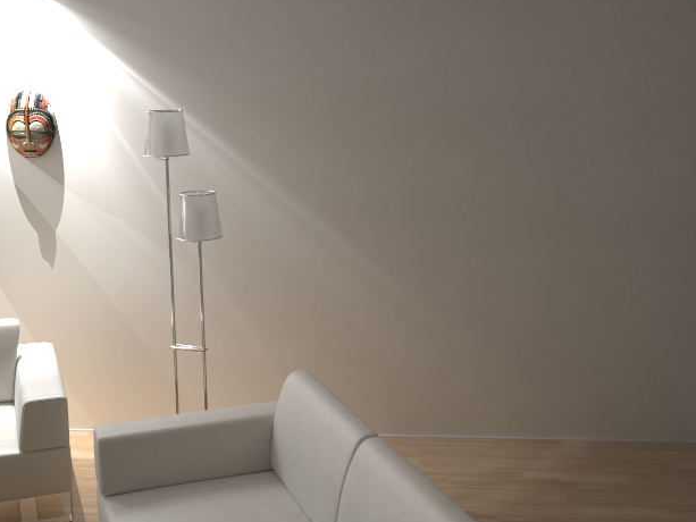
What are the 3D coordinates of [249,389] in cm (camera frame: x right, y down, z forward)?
(-50, 64, 507)

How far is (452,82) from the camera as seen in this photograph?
185 inches

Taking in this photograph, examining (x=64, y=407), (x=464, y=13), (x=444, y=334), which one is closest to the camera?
(x=64, y=407)

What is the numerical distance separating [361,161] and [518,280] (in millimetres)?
947

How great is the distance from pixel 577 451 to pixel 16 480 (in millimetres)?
2547

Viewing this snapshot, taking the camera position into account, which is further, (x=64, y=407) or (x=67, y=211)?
(x=67, y=211)

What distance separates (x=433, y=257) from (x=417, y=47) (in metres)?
1.02

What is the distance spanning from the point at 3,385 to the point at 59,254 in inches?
33.0

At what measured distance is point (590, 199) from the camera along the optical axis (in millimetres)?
4749

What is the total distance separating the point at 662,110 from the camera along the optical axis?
4.64 metres

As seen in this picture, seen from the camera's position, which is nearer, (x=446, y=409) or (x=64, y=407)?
(x=64, y=407)

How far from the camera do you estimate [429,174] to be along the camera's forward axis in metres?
4.79

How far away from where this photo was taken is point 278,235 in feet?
16.1

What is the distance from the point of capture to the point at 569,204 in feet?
15.6

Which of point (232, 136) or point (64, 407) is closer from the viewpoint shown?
point (64, 407)

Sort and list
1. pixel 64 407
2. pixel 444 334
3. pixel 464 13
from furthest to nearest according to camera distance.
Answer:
pixel 444 334 → pixel 464 13 → pixel 64 407

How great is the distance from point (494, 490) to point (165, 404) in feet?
5.69

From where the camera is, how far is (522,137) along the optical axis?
472 centimetres

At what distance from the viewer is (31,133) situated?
15.9 feet

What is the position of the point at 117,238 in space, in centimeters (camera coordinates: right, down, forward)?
(-116, -11, 498)

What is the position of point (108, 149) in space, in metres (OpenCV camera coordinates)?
(-1.20, -0.56, 4.89)

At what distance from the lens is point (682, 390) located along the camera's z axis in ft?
16.0

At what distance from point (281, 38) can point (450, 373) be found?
184 centimetres
